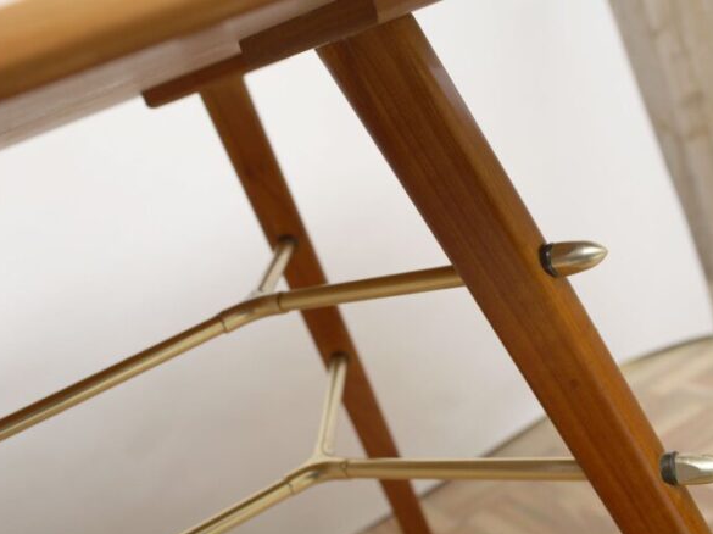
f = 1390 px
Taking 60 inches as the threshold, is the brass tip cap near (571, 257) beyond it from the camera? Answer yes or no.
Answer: No.
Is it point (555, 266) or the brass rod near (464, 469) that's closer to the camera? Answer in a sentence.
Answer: In the comparison between point (555, 266) and the brass rod near (464, 469), the closer to the camera is point (555, 266).
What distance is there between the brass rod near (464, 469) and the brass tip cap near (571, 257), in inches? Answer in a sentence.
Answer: The distance from the brass rod near (464, 469) to the brass tip cap near (571, 257) is 10.3 inches.
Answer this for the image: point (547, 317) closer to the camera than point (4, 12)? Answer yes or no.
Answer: No.
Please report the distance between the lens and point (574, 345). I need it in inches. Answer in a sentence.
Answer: Point (574, 345) has a depth from the camera of 27.1 inches.
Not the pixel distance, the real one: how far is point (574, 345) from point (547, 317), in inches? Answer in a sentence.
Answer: The distance separating point (574, 345) and point (547, 317) is roughly 0.8 inches.
